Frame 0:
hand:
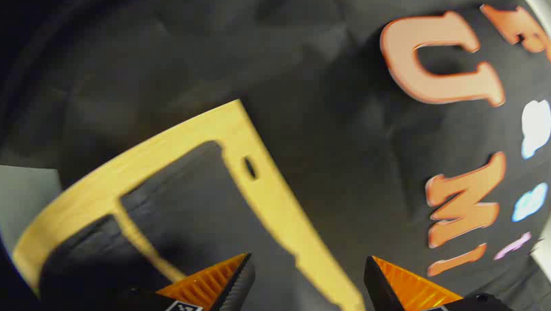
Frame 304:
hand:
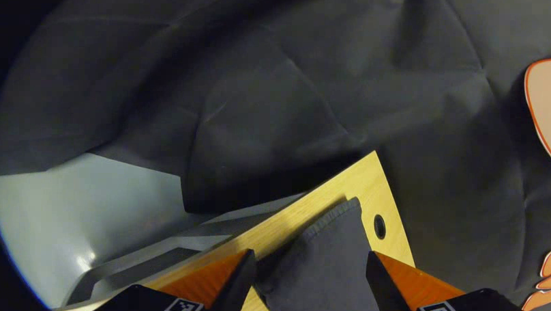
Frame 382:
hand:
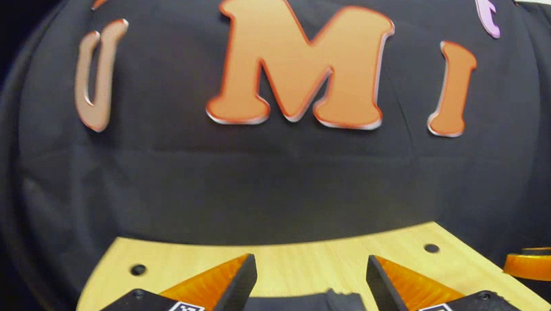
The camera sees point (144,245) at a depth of 59 centimeters.
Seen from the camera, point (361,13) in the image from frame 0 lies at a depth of 33 centimeters.
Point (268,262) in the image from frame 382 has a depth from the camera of 55 centimeters.
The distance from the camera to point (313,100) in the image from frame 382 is 38 centimeters.
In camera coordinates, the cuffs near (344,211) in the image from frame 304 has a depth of 30 centimeters.
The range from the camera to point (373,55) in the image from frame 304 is 42 centimeters.
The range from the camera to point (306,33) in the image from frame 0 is 39 centimeters.
